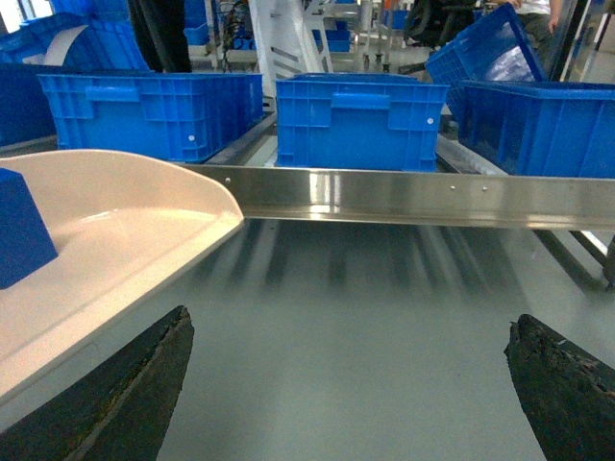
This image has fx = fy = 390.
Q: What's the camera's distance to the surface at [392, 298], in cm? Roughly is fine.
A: 97 centimetres
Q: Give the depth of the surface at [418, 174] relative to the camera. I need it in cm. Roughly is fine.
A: 70 centimetres
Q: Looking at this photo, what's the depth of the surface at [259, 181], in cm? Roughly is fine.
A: 71 centimetres
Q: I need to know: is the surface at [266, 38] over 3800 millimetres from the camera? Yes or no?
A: No
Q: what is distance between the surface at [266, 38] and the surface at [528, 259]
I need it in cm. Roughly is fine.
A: 178 centimetres
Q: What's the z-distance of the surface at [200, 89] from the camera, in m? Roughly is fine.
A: 0.75 metres
